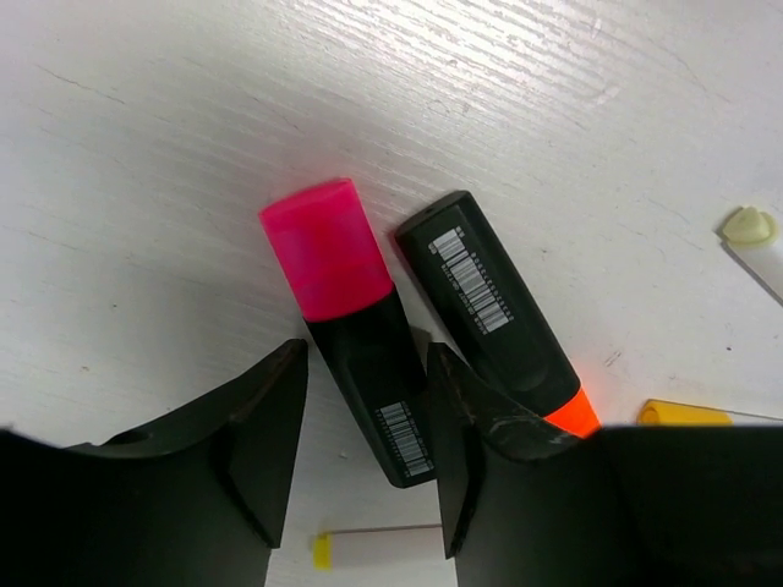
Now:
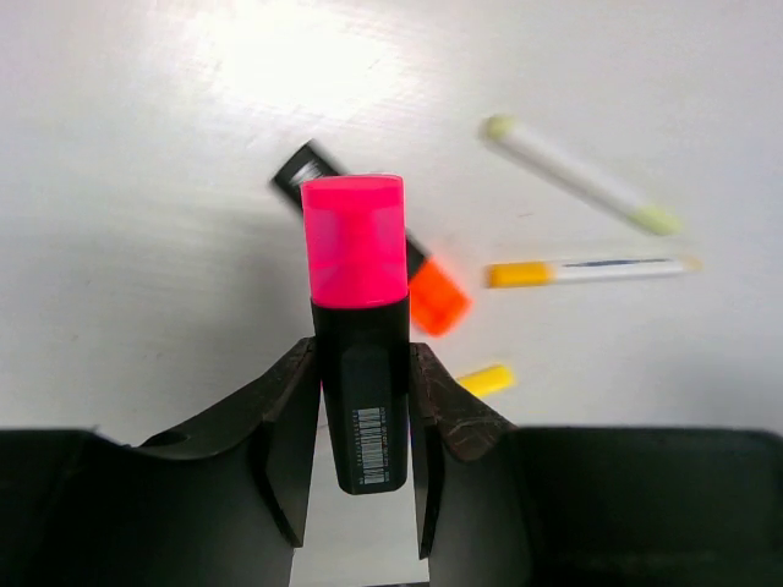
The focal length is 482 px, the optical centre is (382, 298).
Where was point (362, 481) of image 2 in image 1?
moved
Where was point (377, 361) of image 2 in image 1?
moved
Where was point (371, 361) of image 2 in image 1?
moved
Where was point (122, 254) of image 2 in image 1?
[168, 285]
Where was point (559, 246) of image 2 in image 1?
[755, 396]
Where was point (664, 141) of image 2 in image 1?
out of view
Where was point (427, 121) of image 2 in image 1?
[644, 196]
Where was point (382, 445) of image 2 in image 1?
moved
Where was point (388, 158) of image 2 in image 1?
[568, 235]
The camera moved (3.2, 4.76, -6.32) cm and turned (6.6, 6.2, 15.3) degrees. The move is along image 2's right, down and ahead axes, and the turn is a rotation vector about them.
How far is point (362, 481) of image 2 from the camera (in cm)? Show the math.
Same point in image 1: it moved, so can't triangulate
Depth by eye ≈ 15.4 cm
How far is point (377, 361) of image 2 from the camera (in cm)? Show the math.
Same point in image 1: it moved, so can't triangulate
Depth by eye ≈ 13.5 cm
